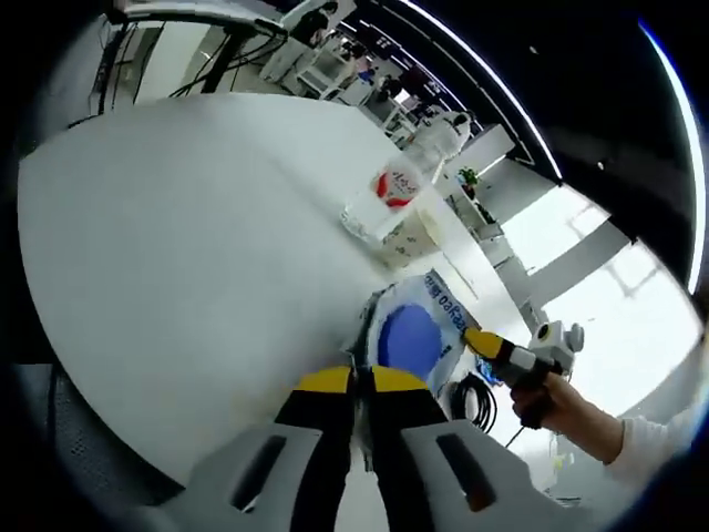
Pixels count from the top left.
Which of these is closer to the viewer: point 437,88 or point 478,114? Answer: point 437,88
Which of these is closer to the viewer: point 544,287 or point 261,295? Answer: point 261,295
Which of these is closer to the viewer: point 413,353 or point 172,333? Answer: point 172,333
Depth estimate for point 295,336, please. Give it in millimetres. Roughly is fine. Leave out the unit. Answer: 175
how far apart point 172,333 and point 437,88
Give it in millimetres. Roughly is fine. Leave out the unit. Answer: 3586
